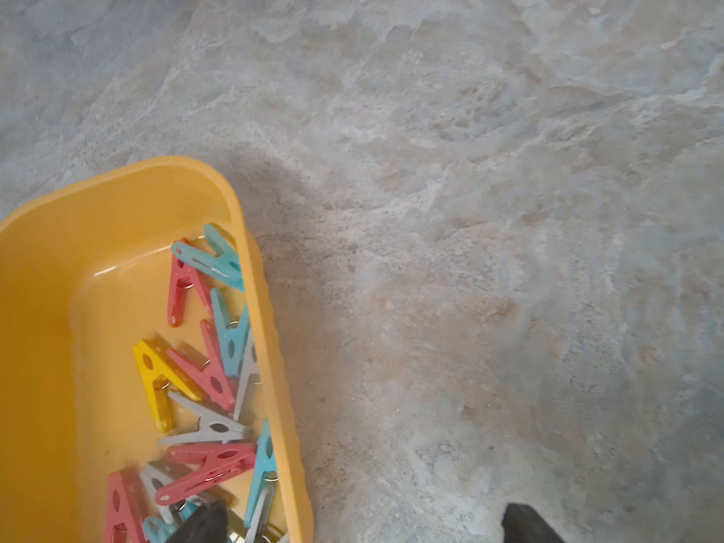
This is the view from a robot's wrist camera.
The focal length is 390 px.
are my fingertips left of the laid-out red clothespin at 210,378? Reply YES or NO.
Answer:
NO
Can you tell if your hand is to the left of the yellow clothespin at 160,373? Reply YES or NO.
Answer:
NO
